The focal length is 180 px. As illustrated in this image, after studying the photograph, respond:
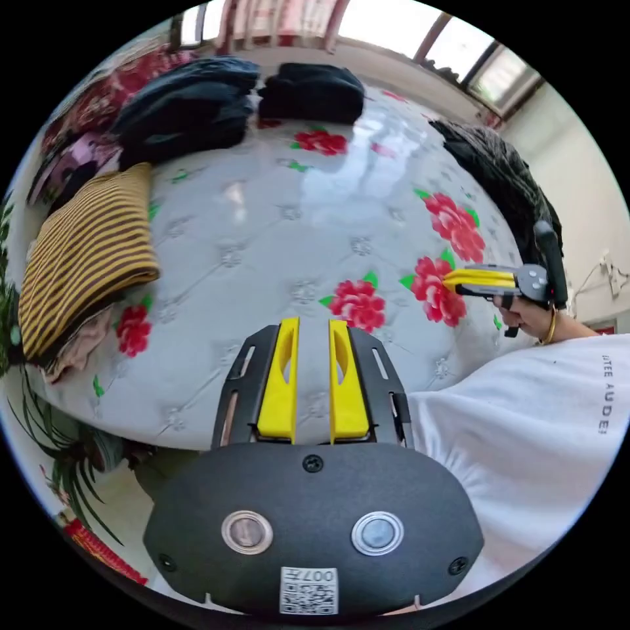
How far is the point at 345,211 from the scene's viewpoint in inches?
13.34

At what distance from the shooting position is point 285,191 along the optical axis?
12.91 inches

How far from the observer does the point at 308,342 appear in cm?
29.1

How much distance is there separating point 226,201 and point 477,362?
25.63 inches

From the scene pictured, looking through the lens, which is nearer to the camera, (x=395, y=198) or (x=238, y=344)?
(x=238, y=344)

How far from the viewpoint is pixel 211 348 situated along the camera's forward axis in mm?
253

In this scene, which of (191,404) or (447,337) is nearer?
(191,404)

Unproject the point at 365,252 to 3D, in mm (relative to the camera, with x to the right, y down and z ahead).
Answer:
(90, -127, 328)

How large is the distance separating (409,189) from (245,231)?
0.431 metres

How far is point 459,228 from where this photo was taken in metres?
0.389

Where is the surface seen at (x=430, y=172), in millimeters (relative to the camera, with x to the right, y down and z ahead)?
(374, -492, 429)

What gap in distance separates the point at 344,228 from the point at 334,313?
0.169 meters

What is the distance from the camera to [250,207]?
12.16 inches

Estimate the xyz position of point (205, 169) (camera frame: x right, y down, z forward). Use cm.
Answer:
(-27.3, -36.4, 30.8)

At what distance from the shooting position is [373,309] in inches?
12.24

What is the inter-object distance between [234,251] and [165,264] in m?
0.136

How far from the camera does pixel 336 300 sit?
306 millimetres

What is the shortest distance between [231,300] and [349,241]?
0.771 feet

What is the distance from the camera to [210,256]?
0.915 ft

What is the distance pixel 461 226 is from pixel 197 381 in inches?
27.96
